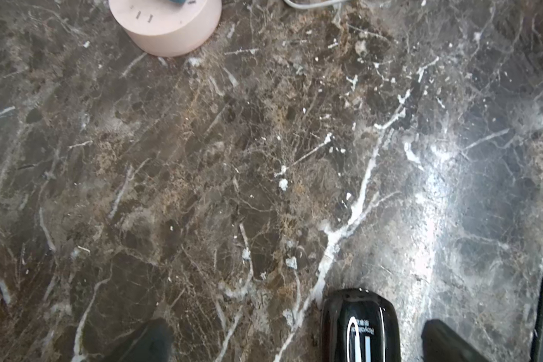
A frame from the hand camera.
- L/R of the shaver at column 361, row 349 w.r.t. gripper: right
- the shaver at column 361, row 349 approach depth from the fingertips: 4.6 cm
